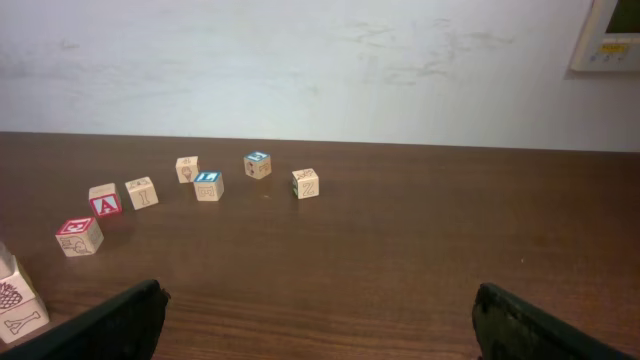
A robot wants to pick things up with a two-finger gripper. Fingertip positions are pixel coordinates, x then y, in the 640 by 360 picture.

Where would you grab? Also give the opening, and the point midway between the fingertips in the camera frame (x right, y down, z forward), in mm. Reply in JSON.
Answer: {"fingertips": [[239, 172], [277, 168]], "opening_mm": 60, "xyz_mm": [-92, -14, 512]}

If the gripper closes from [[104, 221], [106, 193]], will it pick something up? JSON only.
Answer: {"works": true}

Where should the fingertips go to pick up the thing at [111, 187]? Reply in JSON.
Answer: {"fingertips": [[111, 220], [123, 189]]}

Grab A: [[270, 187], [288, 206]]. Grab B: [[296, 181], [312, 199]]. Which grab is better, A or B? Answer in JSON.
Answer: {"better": "B", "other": "misses"}

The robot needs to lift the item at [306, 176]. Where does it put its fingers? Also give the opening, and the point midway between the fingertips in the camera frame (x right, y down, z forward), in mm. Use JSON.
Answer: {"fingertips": [[287, 189], [321, 194]], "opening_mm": 49, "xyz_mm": [-18, 18, 455]}

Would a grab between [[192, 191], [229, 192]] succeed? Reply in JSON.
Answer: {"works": true}

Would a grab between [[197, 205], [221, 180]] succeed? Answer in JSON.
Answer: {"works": true}

